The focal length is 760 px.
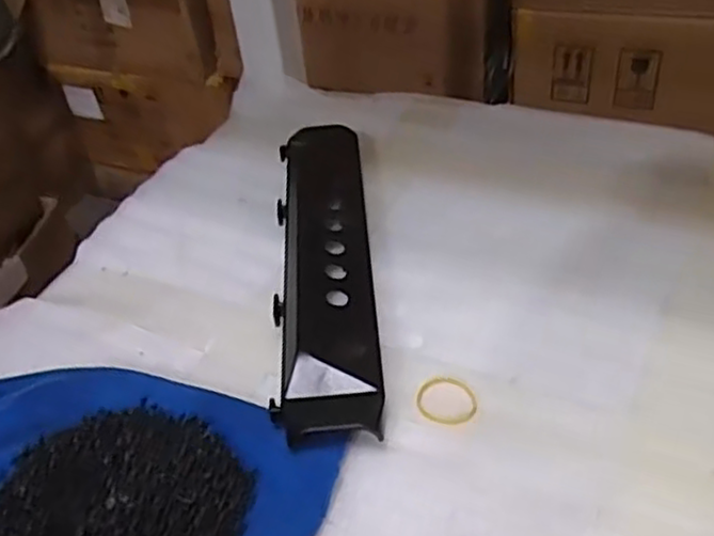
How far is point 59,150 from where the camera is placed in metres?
1.844

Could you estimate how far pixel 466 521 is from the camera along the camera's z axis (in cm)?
33.7

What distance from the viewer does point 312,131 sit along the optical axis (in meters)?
0.560

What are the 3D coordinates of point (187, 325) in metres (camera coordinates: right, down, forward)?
(-0.101, 0.034, 0.451)

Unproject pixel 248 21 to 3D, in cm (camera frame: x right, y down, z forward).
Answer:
(-8.7, -19.8, 61.1)

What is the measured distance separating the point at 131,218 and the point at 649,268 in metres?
0.340

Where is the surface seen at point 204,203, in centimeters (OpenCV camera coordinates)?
(-10.5, -4.4, 52.3)

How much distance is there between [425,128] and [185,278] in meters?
0.217

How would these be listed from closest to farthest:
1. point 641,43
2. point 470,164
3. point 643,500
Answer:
1. point 643,500
2. point 470,164
3. point 641,43

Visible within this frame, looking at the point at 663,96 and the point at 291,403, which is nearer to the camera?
the point at 291,403

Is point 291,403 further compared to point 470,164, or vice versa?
point 470,164

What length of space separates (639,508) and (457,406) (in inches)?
3.76

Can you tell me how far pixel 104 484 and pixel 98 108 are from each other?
1551 millimetres

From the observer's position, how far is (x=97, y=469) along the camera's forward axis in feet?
1.193

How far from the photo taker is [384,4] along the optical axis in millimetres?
1281

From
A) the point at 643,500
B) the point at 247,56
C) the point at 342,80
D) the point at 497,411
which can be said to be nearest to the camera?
the point at 643,500

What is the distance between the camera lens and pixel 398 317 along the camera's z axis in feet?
1.413

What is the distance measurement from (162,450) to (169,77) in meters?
1.402

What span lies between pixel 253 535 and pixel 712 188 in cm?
36.3

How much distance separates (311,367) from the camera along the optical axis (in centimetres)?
37.9

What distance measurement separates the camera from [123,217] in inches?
20.95

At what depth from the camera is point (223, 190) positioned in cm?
52.4

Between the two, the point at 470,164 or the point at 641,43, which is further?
the point at 641,43
